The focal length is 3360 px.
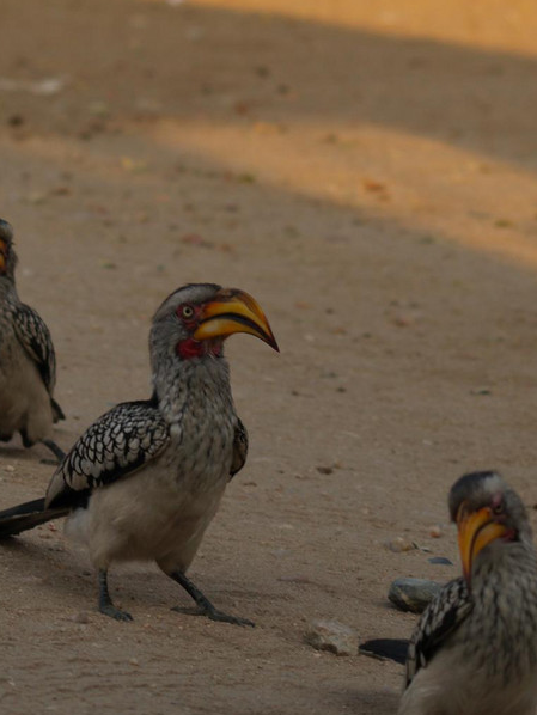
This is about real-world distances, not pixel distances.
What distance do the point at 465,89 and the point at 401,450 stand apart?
15.4 m

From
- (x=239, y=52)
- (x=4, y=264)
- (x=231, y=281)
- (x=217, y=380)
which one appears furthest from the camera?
(x=239, y=52)

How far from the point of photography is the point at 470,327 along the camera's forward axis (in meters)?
22.1

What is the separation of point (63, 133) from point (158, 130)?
91cm

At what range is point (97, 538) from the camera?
1220 cm

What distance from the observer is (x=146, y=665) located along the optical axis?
1112cm

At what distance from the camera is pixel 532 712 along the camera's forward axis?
10.2 m

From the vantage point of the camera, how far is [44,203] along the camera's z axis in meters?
25.8

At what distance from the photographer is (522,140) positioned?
99.5 feet

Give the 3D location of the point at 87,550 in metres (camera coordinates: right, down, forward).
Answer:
(-0.68, 0.73, 12.63)

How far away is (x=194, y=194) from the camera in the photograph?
26.9 metres

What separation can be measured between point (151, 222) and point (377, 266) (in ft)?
6.55

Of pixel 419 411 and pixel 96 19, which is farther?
pixel 96 19

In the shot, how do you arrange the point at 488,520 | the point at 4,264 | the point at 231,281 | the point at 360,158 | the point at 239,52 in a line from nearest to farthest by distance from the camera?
1. the point at 488,520
2. the point at 4,264
3. the point at 231,281
4. the point at 360,158
5. the point at 239,52

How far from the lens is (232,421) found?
12108mm

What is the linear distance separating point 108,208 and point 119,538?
1389cm

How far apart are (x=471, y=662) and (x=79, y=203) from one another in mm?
16419

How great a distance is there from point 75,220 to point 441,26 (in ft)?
38.6

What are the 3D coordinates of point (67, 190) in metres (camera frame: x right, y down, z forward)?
(-1.58, -1.31, 26.52)

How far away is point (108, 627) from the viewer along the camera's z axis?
11.8 meters

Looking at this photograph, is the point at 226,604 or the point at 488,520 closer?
the point at 488,520

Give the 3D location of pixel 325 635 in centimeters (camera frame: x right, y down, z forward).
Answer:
(21, 101, 1217)
